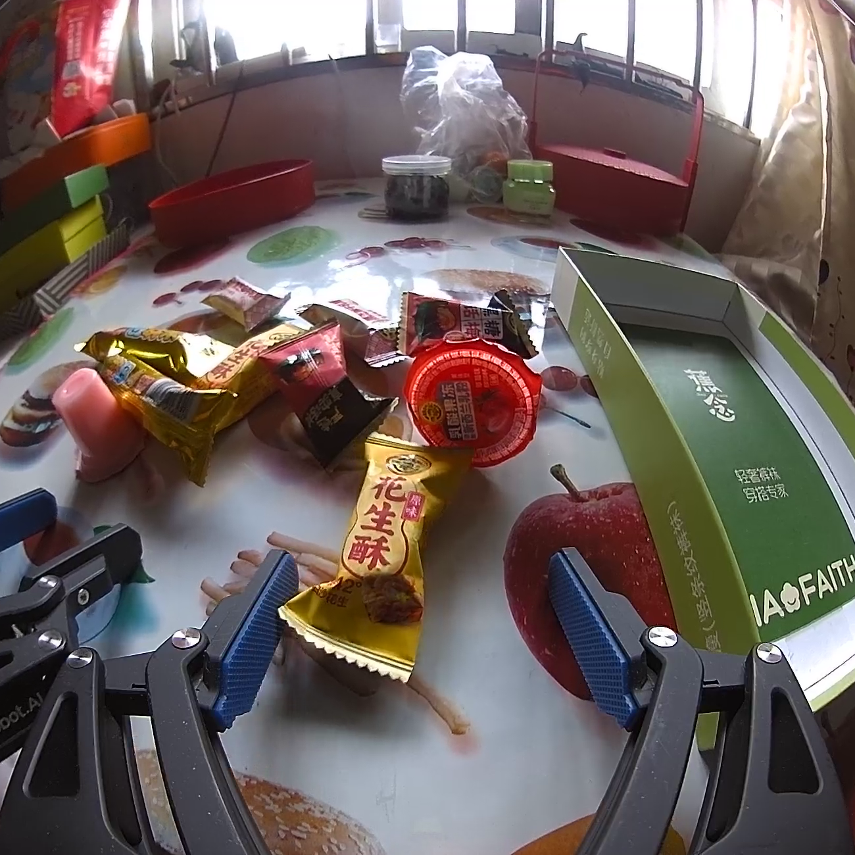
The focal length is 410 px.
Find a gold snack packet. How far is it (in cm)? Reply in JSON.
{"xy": [364, 615], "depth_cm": 10.0}
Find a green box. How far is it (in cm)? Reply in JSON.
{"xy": [737, 411], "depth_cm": 16.5}
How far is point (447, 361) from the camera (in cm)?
13.1
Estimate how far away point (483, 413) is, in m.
0.136
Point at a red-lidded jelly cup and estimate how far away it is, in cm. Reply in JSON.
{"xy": [471, 393], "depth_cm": 13.4}
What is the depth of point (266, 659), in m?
0.087
